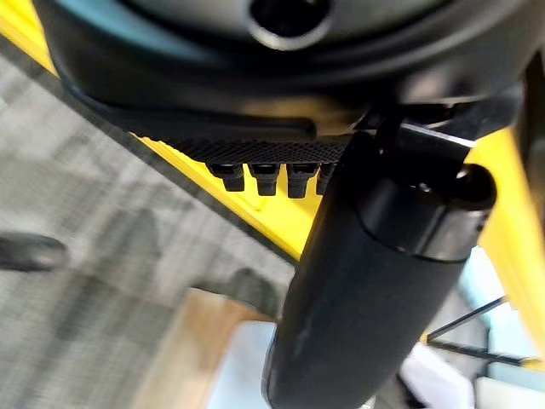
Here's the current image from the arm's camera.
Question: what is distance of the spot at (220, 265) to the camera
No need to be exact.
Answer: 27in

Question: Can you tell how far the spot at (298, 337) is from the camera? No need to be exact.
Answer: 3in

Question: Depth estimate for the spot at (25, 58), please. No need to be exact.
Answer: 19in

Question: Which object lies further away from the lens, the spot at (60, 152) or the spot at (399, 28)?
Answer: The spot at (60, 152)

